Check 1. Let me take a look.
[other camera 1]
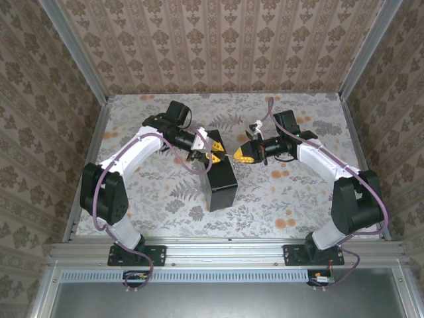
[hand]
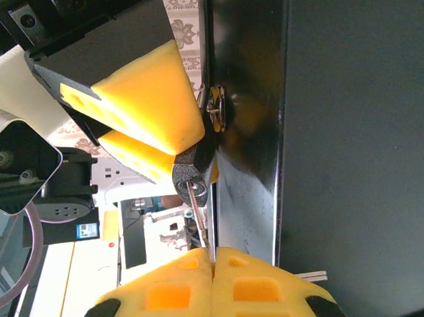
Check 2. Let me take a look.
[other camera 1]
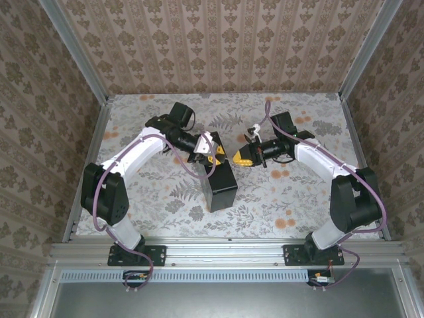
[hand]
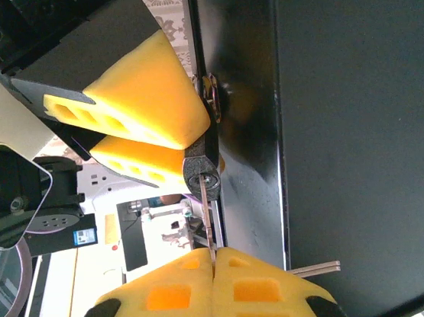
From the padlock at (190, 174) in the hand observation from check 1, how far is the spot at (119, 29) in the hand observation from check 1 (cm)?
Approx. 6.6 centimeters

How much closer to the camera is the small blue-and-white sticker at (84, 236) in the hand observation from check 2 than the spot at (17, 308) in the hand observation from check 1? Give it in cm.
228.4 centimeters

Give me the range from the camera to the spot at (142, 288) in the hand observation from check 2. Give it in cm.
Approx. 6.8 centimeters

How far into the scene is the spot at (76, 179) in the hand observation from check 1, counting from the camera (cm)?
Approx. 42.6 centimeters

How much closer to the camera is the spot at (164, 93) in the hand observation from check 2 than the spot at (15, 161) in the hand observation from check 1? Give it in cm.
4.9 centimeters

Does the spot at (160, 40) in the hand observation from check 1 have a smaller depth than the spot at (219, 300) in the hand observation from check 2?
Nope

